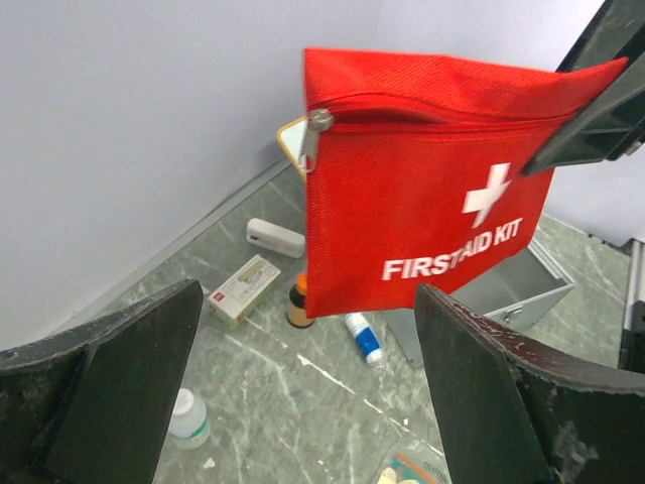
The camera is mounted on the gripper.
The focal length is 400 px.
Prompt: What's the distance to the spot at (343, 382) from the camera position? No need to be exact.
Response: That's 56 cm.

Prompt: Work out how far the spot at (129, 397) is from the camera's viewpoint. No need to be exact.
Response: The spot at (129, 397) sits about 10 cm away.

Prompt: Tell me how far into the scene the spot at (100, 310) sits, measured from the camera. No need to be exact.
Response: Its depth is about 59 cm.

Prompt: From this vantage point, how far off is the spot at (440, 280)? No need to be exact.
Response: Somewhere near 23 cm.

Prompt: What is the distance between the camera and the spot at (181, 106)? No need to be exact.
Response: 56 cm from the camera.

